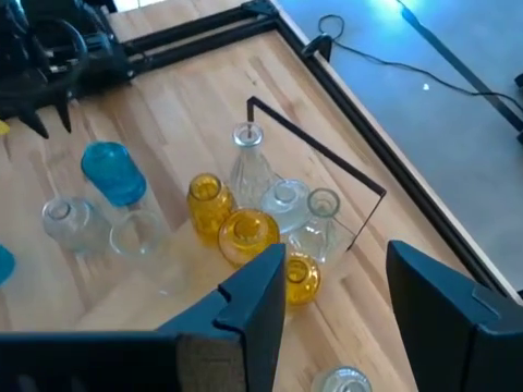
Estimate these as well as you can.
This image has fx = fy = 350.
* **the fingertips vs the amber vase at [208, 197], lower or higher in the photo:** lower
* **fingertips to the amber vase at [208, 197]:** 0.314 meters
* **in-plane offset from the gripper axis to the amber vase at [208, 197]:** left by 0.119 meters and down by 0.087 meters
